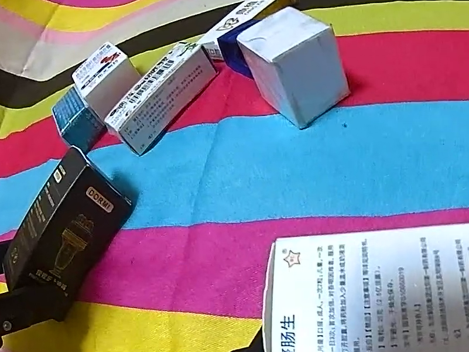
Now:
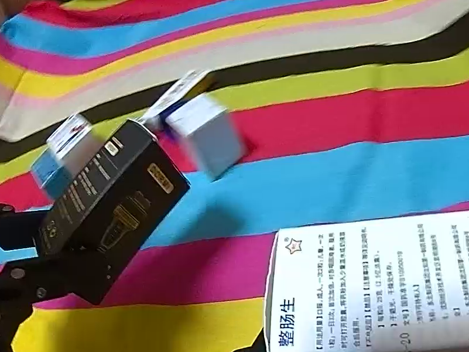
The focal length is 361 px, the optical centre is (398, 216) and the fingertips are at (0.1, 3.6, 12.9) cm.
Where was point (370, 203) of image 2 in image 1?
out of view
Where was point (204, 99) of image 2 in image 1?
[292, 14]
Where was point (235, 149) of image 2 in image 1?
[337, 84]
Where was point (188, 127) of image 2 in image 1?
[268, 51]
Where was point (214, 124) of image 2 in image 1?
[306, 49]
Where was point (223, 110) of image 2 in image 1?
[323, 29]
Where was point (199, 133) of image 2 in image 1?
[283, 60]
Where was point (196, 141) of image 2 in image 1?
[279, 71]
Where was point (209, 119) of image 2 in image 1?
[301, 40]
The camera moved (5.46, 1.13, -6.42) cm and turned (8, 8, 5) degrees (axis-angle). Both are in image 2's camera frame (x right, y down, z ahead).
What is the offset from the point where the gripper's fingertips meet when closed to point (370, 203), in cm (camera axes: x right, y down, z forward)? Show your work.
Match in image 1: out of view, so can't triangulate
Depth by eye ~ 21.8 cm
Right of the camera = (x - centre x) * depth / focal length = (370 - 398) * 21.8 / 361 = -1.7 cm
Down from the camera = (y - centre y) * depth / focal length = (203 - 216) * 21.8 / 361 = -0.8 cm
Offset = (right, down, depth) - fingertips = (-1.7, -0.8, 21.8) - (0.1, 3.6, 12.9) = (-1.8, -4.4, 8.9) cm
Between the fingers? no
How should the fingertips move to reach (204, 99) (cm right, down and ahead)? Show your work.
Match in image 1: (292, 14)
Lens distortion: too large to triangulate
Depth by eye ~ 21.2 cm
Right of the camera ~ -13.3 cm
Down from the camera ~ -8.0 cm
Offset = (right, down, depth) - fingertips = (-13.3, -8.0, 21.2) - (0.1, 3.6, 12.9) = (-13.4, -11.6, 8.3) cm
Between the fingers? no
